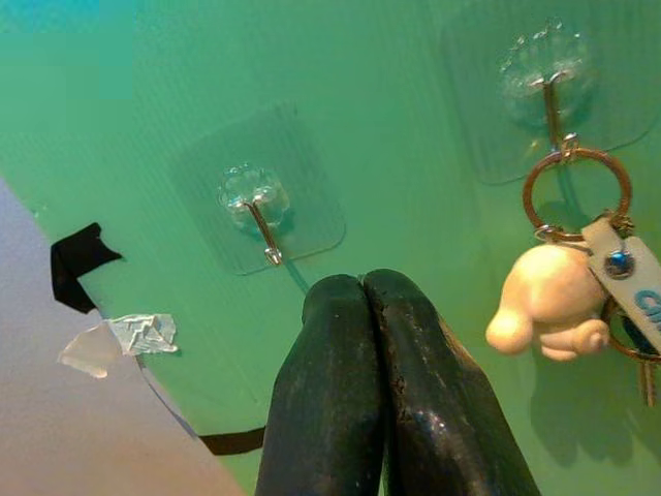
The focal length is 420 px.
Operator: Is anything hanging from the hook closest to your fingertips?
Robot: No, it's empty.
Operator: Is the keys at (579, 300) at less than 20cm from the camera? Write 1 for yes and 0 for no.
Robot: 1
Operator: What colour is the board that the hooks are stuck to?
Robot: The board is green.
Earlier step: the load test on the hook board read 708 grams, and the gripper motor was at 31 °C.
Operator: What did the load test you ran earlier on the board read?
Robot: 708 grams
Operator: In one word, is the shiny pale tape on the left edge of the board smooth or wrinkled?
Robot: Wrinkled
